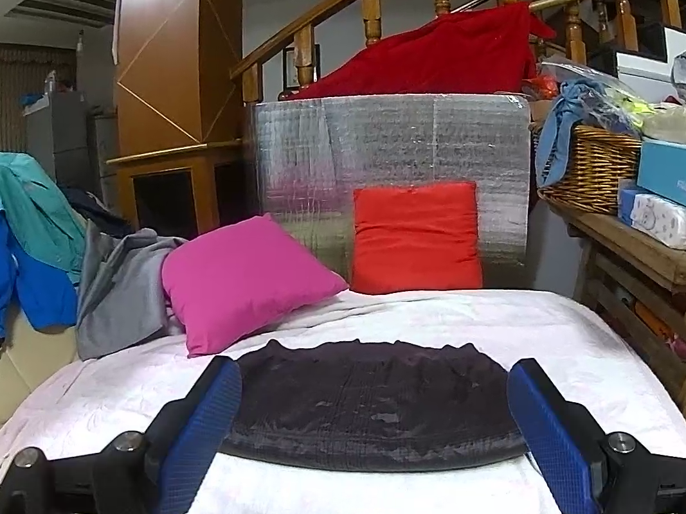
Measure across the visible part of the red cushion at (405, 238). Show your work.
Physical span ≈ 39.0 cm
Edges: (355, 241), (477, 234)
Span in the image = √((477 − 355)² + (241 − 234)²) = 122 px
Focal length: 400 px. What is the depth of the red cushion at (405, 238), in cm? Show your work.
Depth = focal length × physical span ÷ span in the image = 400 × 39.0 ÷ 122 = 127.9 cm
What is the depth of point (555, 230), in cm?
131.8
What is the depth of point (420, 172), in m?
1.323
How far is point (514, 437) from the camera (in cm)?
45.2
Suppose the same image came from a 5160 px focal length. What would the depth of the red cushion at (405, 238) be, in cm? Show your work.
Depth = focal length × physical span ÷ span in the image = 5160 × 39.0 ÷ 122 = 1649.5 cm
